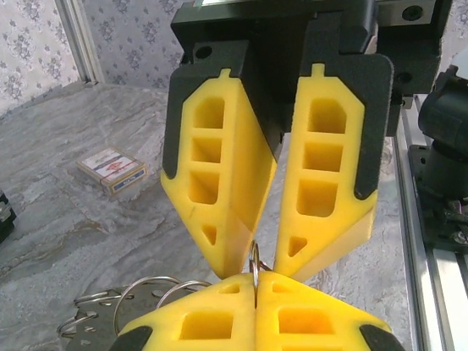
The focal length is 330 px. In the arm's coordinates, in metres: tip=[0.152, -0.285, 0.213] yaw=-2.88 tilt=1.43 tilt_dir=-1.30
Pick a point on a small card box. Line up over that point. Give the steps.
Small card box: pixel (112, 169)
Spot straight below the gripper: below the picture
Error right in the picture: about -0.198 m
Error up in the picture: about 0.315 m
Picture right, in the arm's axes = (cos(yaw), sin(yaw)) = (cos(-2.88), sin(-2.88)) = (-0.966, -0.259)
Picture up, in the arm's axes = (-sin(yaw), cos(yaw)) = (0.259, -0.966)
Move = error right * picture right + error up * picture up = -0.198 * (-0.966, -0.259) + 0.315 * (0.259, -0.966) = (0.273, -0.253) m
New position = tip + move = (0.152, -0.285) + (0.273, -0.253) = (0.425, -0.538) m
Distance to move = sqrt(0.273^2 + (-0.253)^2) = 0.372 m
Lined up before the move (within 0.02 m)? 0.372 >= 0.02, so no
